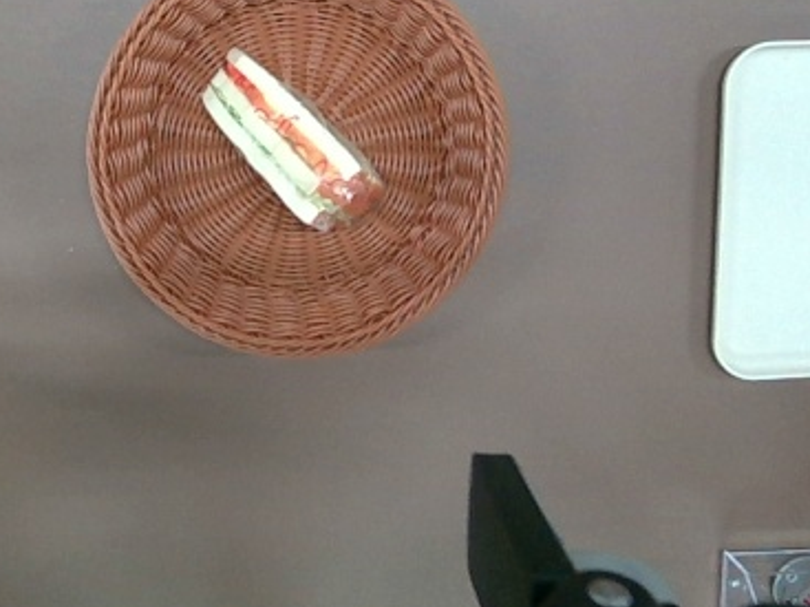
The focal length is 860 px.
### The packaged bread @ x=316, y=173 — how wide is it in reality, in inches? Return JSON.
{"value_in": 2.2}

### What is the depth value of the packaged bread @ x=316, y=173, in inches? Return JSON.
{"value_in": 21.5}

